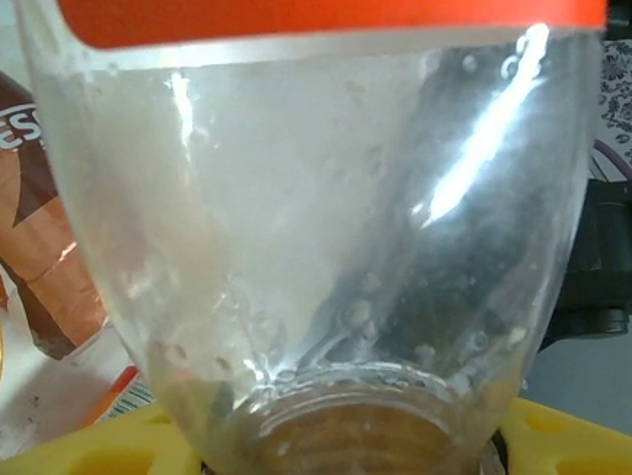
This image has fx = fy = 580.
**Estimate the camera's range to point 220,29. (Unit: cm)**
4.8 centimetres

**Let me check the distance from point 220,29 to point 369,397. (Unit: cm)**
4.0 centimetres

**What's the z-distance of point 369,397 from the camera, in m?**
0.062 metres

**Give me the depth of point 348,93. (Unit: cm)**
5.1 centimetres

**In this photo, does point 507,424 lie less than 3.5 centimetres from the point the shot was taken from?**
No

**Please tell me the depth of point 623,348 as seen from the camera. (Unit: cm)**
59.4 centimetres

